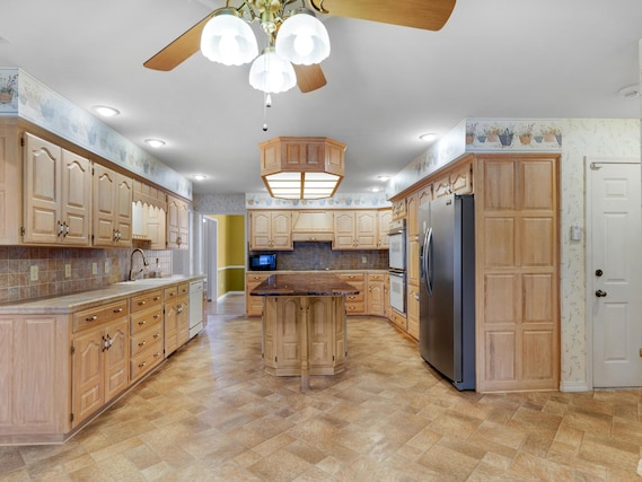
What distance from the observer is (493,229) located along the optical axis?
3200 millimetres

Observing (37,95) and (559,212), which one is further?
(559,212)

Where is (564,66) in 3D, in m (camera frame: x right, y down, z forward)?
(1.54, -1.11, 2.30)

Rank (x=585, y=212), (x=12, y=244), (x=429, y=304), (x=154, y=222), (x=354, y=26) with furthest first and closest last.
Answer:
(x=154, y=222)
(x=429, y=304)
(x=585, y=212)
(x=12, y=244)
(x=354, y=26)

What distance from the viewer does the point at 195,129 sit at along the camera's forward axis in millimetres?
3368

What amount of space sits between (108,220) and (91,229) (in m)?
0.28

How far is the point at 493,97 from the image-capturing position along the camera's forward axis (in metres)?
2.75

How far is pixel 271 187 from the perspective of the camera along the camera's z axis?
4.18 meters

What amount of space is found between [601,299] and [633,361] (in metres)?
0.63

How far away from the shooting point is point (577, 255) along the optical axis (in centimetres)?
316

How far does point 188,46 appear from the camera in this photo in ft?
4.89

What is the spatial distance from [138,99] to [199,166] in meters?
2.18

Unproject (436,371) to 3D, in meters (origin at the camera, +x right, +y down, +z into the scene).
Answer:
(1.17, 1.34, 3.67)

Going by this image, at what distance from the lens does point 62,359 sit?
2.27m

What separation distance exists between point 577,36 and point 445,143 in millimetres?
1643

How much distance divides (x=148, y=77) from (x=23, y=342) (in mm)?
1904

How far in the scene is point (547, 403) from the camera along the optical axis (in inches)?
115

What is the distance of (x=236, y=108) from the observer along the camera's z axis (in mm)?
2904

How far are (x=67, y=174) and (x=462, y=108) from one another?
314cm

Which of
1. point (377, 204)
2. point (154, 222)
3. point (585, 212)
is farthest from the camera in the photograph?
point (377, 204)

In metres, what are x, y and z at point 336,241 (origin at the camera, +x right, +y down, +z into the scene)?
(0.30, 0.00, 6.91)

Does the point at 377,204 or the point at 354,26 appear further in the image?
the point at 377,204
